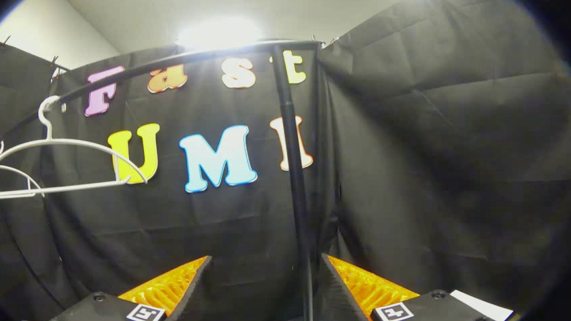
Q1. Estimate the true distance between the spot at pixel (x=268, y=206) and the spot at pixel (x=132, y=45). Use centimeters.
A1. 369.5 cm

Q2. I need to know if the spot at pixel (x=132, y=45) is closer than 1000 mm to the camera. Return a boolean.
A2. False

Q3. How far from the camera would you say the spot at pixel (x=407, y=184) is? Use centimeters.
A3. 70.6 cm

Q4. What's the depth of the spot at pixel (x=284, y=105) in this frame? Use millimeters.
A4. 268 mm

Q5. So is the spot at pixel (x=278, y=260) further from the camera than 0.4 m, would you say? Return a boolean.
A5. True

